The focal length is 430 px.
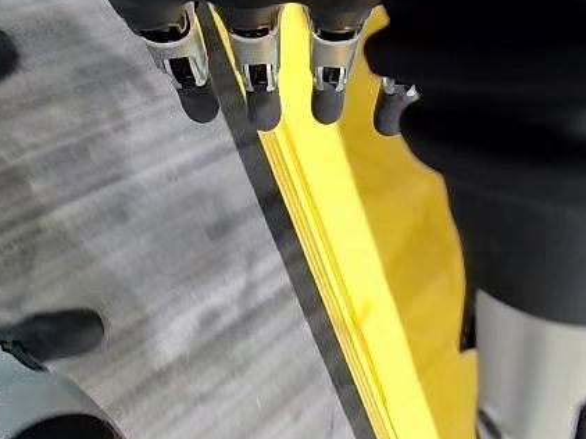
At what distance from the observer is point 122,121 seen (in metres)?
0.615

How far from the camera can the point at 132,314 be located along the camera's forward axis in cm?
63.5

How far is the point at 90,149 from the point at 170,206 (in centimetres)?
13.5

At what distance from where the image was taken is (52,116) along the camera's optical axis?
566mm

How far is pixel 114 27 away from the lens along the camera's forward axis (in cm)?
60.0

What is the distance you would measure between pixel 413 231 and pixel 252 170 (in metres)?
0.283

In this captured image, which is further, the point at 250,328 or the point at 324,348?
the point at 324,348

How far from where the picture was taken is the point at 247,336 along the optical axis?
0.740 metres

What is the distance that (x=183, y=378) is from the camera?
0.682 metres

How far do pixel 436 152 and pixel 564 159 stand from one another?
0.017 m

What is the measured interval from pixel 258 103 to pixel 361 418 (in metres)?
0.843

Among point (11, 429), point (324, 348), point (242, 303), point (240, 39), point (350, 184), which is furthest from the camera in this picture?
point (324, 348)

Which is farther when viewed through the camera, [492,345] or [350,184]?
[350,184]

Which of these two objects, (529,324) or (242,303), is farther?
(242,303)

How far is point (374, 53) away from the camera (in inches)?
2.72

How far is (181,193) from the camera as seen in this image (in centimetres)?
66.8

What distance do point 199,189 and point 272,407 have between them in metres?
0.403

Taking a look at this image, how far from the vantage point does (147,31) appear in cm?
12.3

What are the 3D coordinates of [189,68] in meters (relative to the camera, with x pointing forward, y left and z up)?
(0.150, 0.036, 0.053)

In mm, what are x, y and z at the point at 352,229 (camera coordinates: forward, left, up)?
(564, -76, -14)

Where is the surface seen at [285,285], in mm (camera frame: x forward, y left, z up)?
(779, 14, -118)

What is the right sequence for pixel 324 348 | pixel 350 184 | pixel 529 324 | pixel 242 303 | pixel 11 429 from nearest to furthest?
pixel 529 324 < pixel 11 429 < pixel 350 184 < pixel 242 303 < pixel 324 348

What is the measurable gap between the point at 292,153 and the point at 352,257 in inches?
6.27
